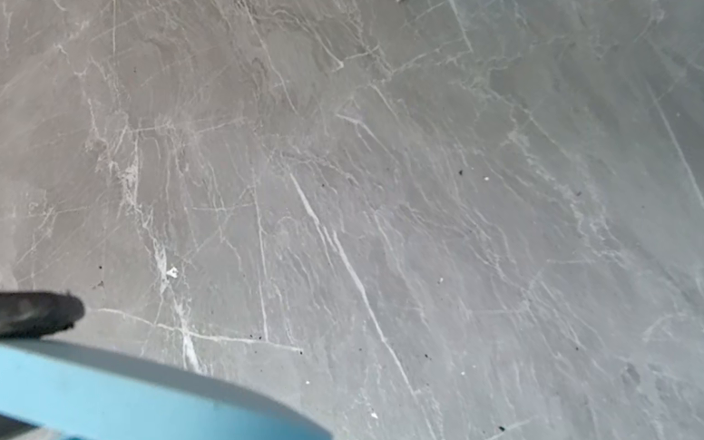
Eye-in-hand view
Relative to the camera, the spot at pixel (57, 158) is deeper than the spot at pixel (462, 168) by 7.0 centimeters.
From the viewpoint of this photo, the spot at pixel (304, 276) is 33.9 centimeters away.
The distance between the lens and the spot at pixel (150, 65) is 38.9 centimeters.
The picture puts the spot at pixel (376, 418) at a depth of 31.9 centimeters.
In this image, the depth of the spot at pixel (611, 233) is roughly 30.8 centimeters.
